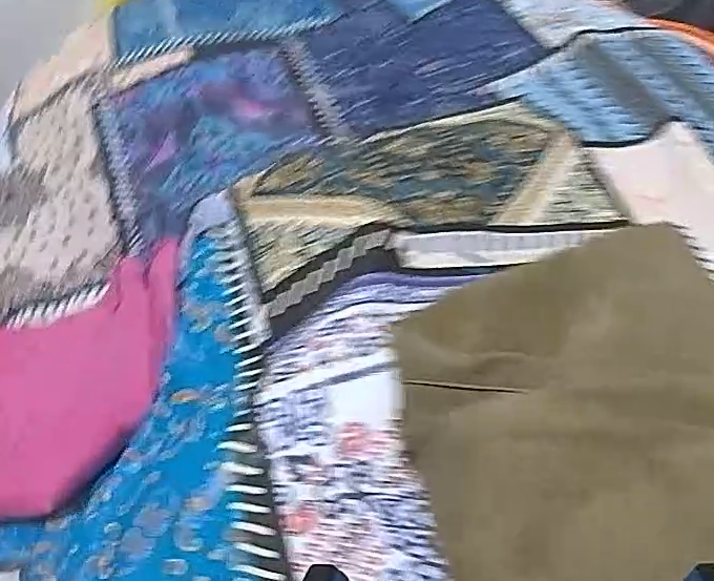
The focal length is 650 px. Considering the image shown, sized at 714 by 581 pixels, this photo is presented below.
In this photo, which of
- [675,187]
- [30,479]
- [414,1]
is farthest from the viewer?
[414,1]

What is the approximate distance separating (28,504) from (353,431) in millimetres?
233

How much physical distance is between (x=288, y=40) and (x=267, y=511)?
0.539 m

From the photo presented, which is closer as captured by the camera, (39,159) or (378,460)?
(378,460)

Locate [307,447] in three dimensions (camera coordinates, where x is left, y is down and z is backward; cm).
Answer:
(2.1, 6.1, -25.3)

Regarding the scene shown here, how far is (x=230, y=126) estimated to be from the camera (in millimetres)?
567

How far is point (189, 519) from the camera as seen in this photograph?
0.792 ft

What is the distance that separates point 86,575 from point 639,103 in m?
0.478

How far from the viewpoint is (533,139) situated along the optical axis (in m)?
0.432

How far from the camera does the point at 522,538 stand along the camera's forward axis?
0.179m

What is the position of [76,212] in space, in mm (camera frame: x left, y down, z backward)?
(257, -78, -547)

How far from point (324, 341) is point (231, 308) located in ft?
0.297

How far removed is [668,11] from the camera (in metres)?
1.412

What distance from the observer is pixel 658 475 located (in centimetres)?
17.8

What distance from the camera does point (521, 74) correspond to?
52.7 centimetres

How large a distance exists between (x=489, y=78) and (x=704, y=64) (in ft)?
0.612

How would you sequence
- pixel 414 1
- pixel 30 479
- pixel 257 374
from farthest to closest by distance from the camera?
1. pixel 414 1
2. pixel 30 479
3. pixel 257 374

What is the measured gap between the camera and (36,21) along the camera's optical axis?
1232mm

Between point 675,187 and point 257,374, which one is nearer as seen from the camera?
point 257,374

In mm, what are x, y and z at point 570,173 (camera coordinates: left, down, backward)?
(-138, -81, -409)

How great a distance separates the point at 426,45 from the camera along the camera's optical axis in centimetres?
58.6

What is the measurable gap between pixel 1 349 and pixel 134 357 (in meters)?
0.167
